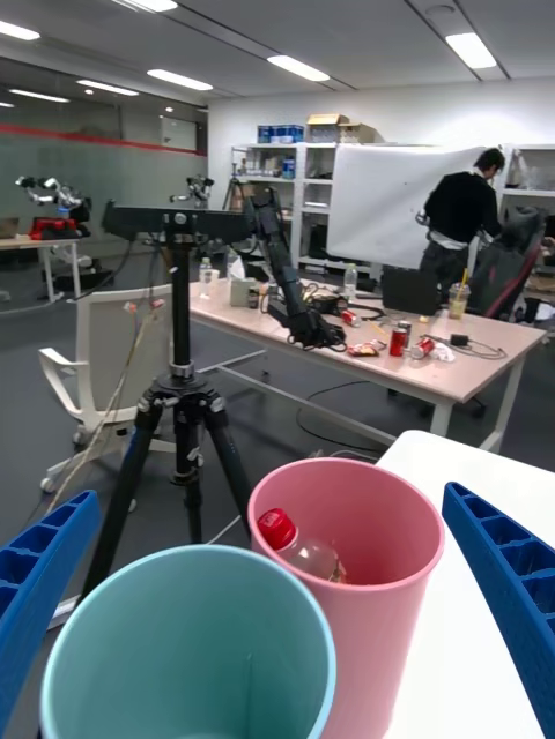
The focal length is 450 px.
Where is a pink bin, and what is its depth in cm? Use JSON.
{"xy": [384, 532], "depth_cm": 44.7}
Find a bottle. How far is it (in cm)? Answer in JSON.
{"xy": [278, 529], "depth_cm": 40.0}
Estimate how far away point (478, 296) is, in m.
2.910
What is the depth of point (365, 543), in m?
0.463
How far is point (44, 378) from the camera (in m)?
3.182
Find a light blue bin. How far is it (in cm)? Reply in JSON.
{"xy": [184, 642], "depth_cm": 34.6}
